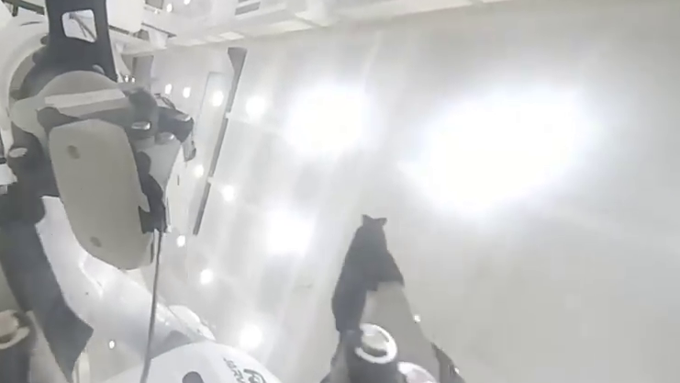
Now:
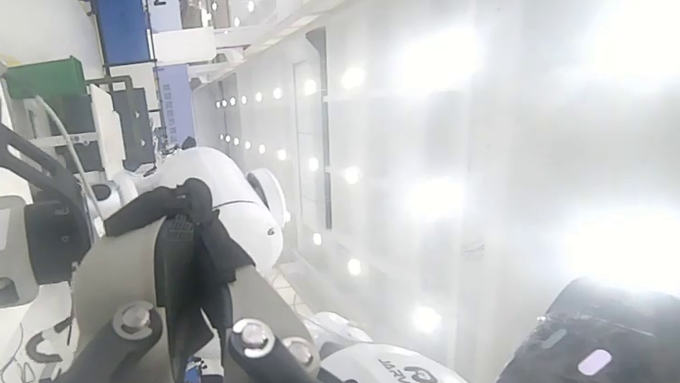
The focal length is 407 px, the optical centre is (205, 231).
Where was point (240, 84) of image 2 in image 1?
[154, 69]
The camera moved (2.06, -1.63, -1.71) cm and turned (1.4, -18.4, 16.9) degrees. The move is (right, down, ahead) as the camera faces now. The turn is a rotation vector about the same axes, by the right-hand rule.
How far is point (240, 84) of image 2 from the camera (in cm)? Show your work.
Same point in image 1: (154, 69)
Lens distortion: small
With the camera's turn undone = (154, 69) rotated by (-1.4, 18.4, -16.9) degrees = (241, 84)
Parallax in x = 241 − 240 = 1 px, too small to triangulate
Depth ≈ 744.1 cm
